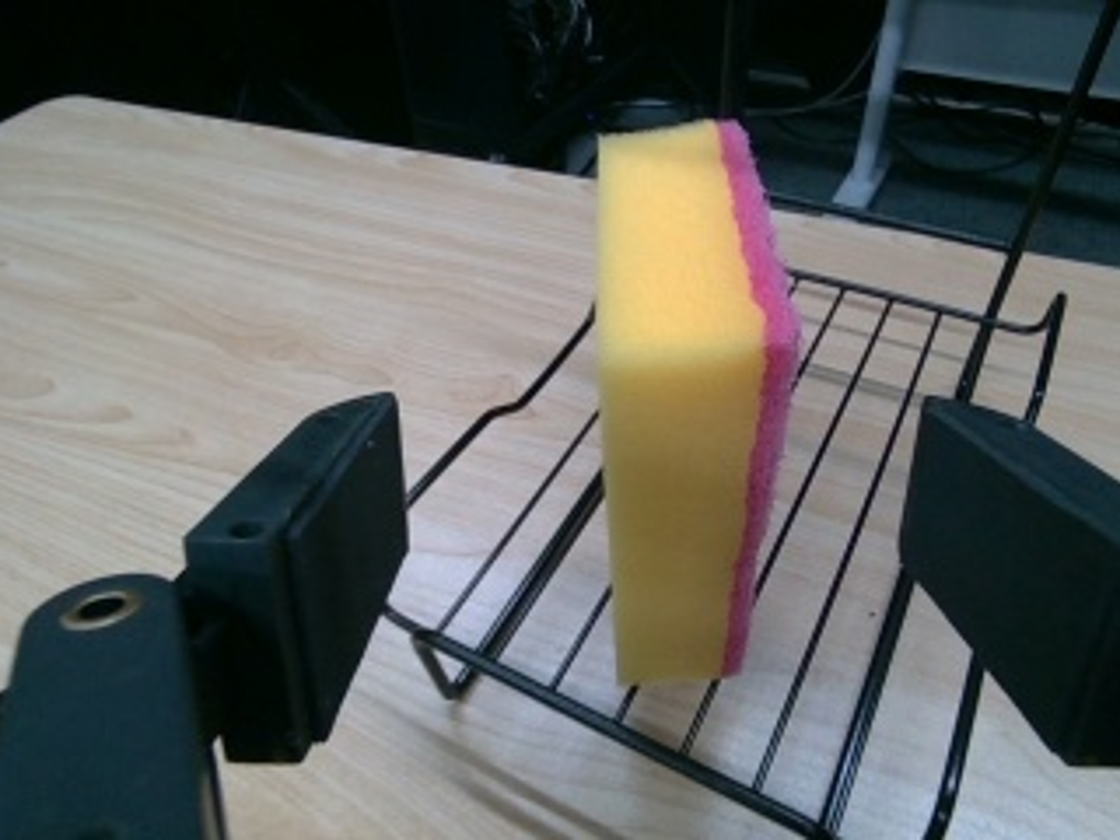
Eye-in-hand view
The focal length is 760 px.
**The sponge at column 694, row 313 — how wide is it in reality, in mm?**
It measures about 28 millimeters.

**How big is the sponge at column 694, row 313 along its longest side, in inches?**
Somewhere around 4.8 inches.

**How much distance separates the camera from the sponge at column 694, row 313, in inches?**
I'd estimate 4.5 inches.

